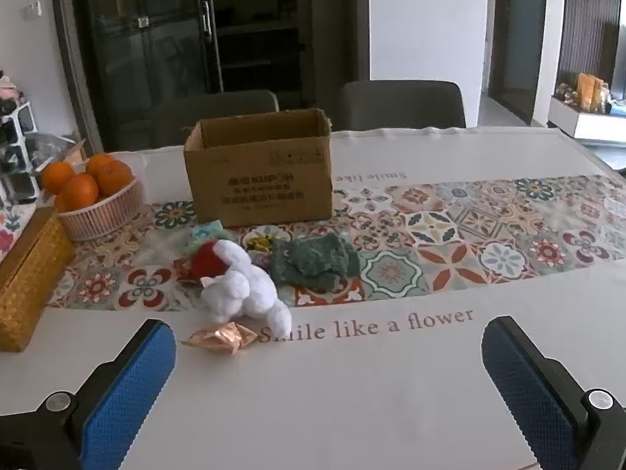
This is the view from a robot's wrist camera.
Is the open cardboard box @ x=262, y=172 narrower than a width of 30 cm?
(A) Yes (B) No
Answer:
(A) Yes
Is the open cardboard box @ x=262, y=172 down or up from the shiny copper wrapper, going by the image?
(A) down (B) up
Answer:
(B) up
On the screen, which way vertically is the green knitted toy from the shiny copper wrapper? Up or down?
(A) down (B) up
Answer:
(B) up
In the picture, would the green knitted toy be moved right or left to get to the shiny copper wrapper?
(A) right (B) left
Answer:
(B) left
